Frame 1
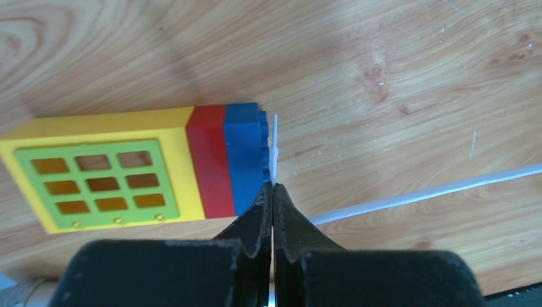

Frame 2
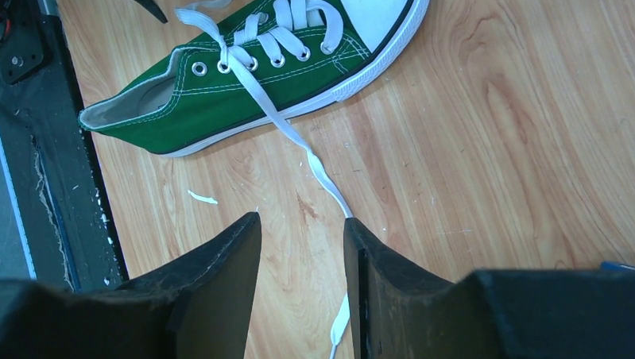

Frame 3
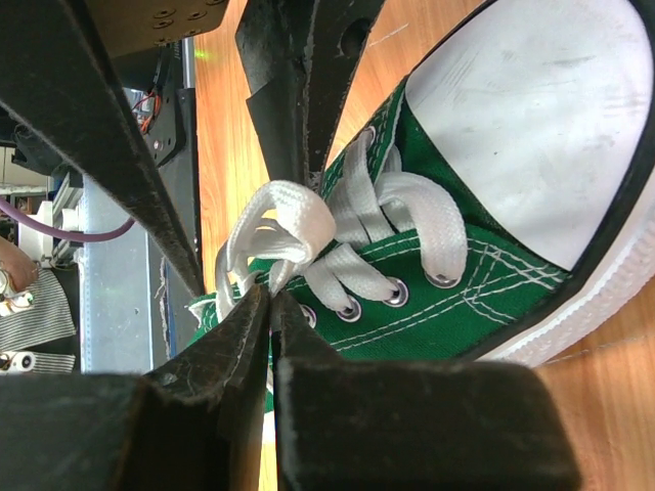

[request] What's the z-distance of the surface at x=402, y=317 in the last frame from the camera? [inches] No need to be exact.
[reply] Roughly 5 in from the viewpoint.
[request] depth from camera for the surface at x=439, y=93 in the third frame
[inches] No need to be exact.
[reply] Depth: 5 in.
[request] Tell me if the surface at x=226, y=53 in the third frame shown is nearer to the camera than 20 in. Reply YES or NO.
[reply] YES
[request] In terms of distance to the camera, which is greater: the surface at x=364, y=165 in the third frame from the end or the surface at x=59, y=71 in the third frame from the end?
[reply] Looks like the surface at x=364, y=165 in the third frame from the end.
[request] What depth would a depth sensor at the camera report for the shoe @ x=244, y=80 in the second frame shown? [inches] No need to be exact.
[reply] The depth is 9 in.
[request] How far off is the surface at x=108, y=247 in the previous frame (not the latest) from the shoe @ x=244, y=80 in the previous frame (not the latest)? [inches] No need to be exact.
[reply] Somewhere around 10 in.
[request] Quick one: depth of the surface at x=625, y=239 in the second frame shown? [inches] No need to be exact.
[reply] Depth: 8 in.
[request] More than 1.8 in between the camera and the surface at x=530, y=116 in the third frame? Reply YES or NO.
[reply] YES
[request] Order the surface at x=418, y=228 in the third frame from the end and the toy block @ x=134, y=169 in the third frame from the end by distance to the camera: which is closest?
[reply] The toy block @ x=134, y=169 in the third frame from the end is closer to the camera.
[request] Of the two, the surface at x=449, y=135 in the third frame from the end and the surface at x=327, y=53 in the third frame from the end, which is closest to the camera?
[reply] It looks like the surface at x=327, y=53 in the third frame from the end is nearer.
